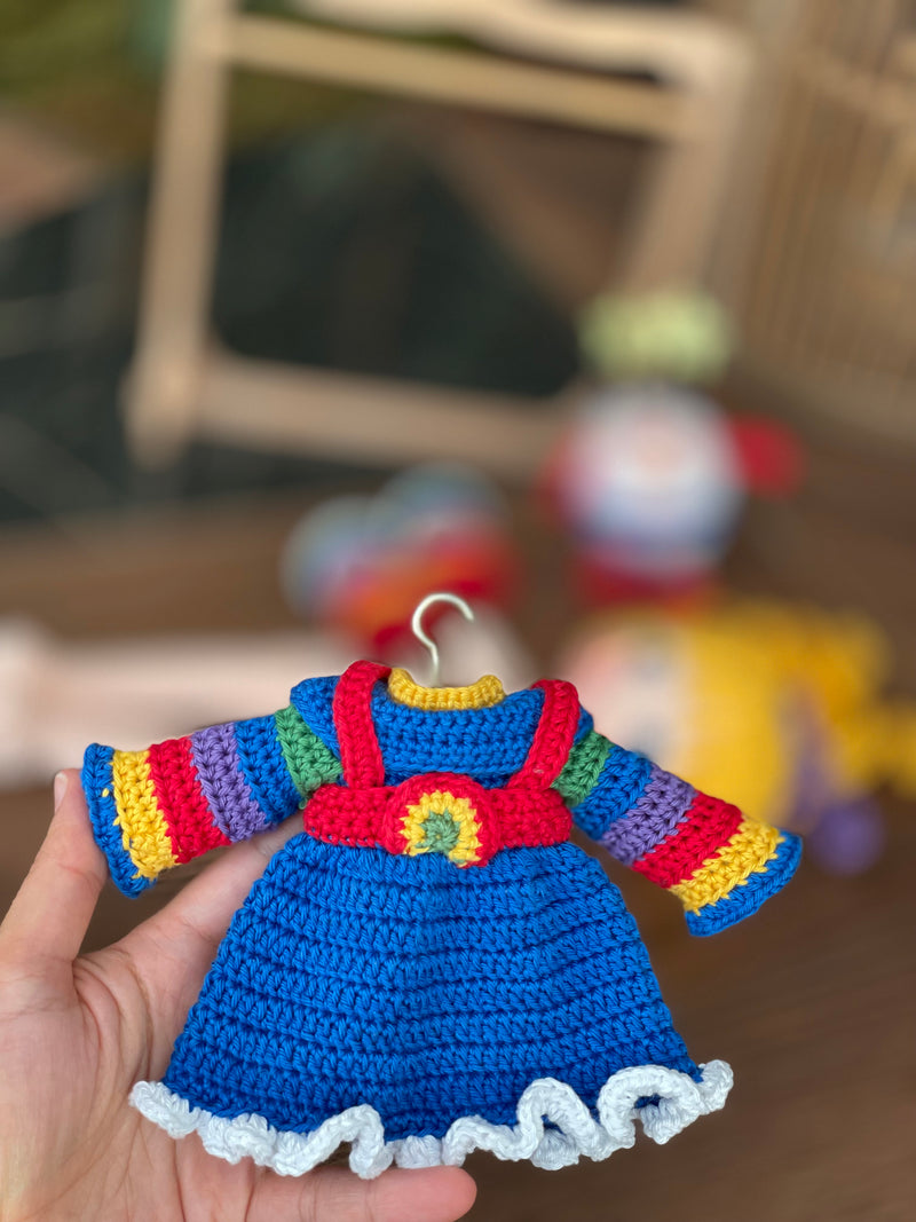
Give the true size of the blue sleeve cuff at pixel 108,818 along its longest axis. 0.032 m
What is the true length of the blurred green object at pixel 656,336, not its size in pixels? 0.059 m
How long is the rainbow striped sleeve at pixel 199,790, measured along its longest visible side? 0.050 m
